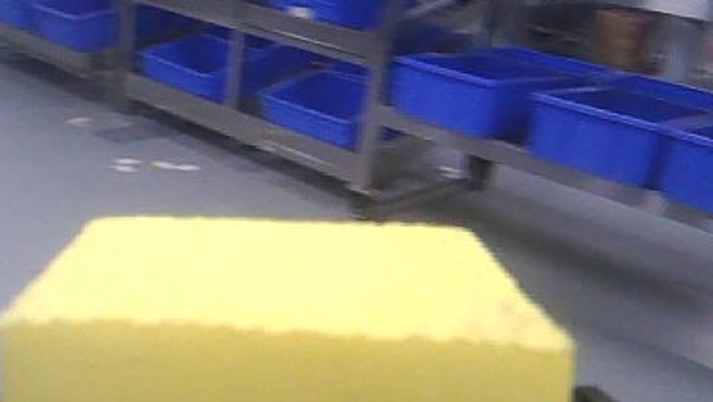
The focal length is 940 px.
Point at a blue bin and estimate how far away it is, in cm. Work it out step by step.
Pixel: (608, 134)
Endpoints: (532, 114), (666, 147)
Span in pixels = sqrt((666 - 532)^2 + (147 - 114)^2) = 138 px
True span ≈ 35.5 cm
Distance = focal length * true span / span in pixels = 940 * 35.5 / 138 = 241.8 cm
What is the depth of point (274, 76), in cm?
349.7
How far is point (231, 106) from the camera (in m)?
3.39
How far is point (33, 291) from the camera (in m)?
0.09
